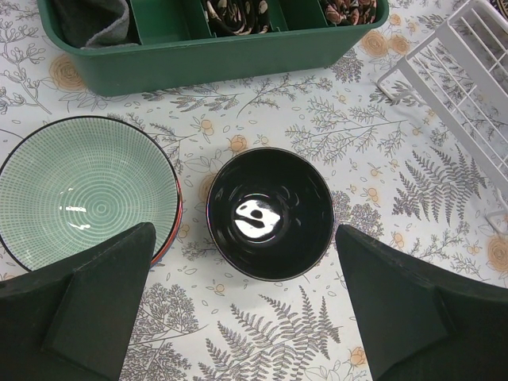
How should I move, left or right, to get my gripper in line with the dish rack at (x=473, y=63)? Right.
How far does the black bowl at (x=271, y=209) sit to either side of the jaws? 23 mm right.
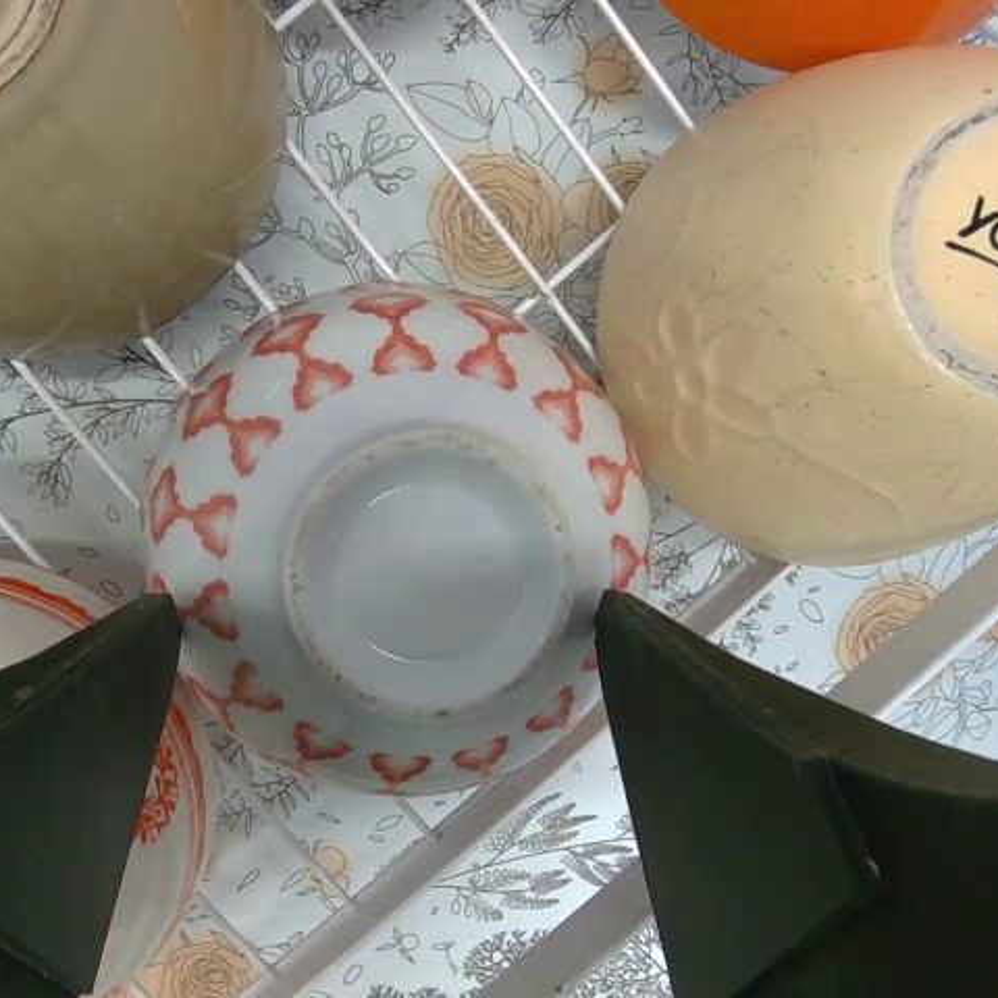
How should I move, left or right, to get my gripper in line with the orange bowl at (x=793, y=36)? Right.
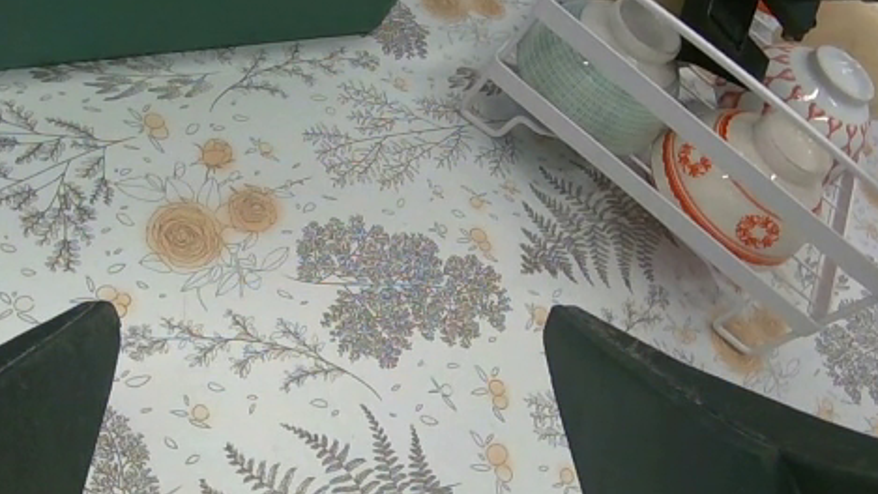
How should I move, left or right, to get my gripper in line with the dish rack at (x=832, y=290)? Right.
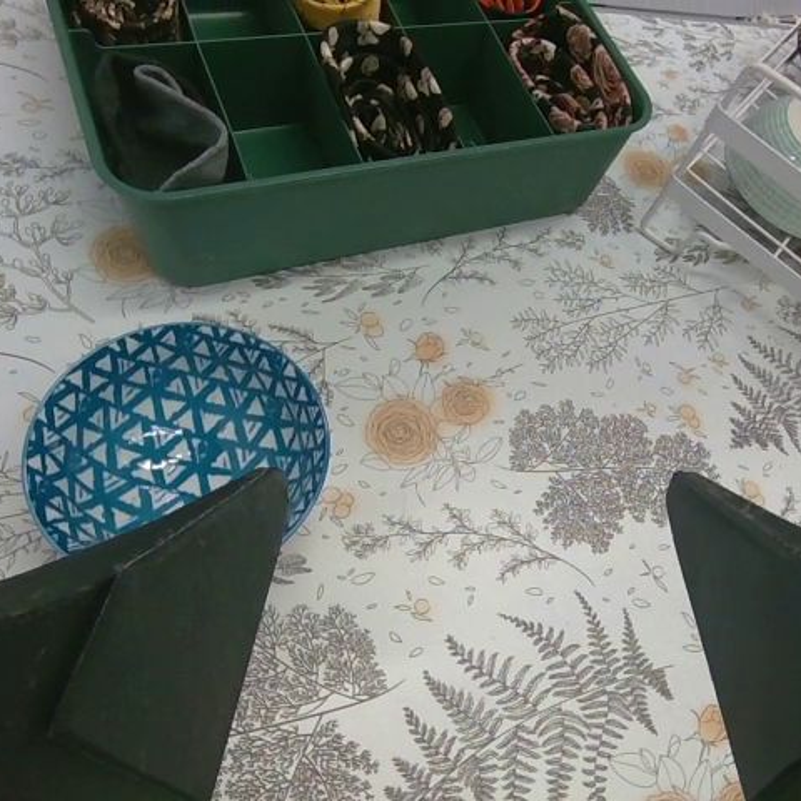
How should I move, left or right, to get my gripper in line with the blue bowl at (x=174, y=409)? Left.
